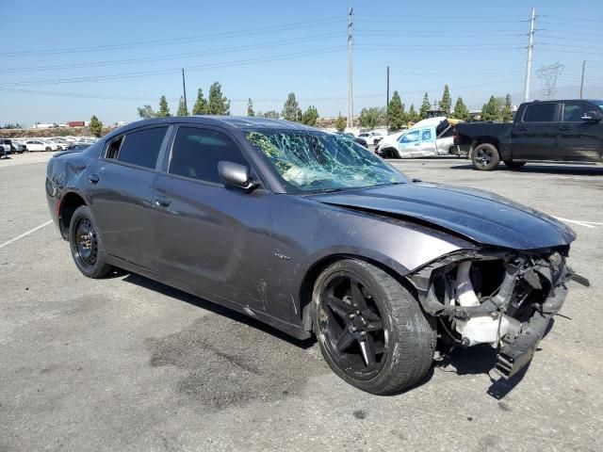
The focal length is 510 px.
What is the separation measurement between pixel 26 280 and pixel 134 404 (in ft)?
10.1

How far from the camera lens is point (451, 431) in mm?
2486

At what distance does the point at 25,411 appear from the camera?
2725 millimetres

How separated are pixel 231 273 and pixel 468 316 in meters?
1.57

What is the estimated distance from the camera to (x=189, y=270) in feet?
12.2

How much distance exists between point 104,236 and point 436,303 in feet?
10.7

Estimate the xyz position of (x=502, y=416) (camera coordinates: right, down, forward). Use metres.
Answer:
(1.04, 0.99, 2.62)

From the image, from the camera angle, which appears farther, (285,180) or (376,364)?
(285,180)

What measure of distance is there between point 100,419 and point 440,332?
6.16 feet

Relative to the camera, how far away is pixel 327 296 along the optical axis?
2982mm

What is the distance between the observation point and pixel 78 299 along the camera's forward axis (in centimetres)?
452

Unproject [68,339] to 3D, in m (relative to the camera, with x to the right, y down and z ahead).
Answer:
(-1.69, 0.82, 3.67)

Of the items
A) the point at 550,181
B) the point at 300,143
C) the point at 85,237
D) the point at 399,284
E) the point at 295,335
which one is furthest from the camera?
the point at 550,181

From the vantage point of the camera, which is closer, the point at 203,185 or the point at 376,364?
the point at 376,364

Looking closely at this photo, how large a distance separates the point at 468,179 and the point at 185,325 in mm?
10664

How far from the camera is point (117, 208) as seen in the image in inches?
172

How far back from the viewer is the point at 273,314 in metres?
3.24

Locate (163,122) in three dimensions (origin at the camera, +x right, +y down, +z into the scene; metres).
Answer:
(-1.16, -0.87, 4.26)

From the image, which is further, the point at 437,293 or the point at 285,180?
the point at 285,180

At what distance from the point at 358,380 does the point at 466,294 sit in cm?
78

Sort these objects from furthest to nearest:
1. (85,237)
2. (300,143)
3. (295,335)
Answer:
(85,237) → (300,143) → (295,335)

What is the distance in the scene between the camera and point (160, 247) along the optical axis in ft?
12.9

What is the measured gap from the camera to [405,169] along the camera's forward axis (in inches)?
655
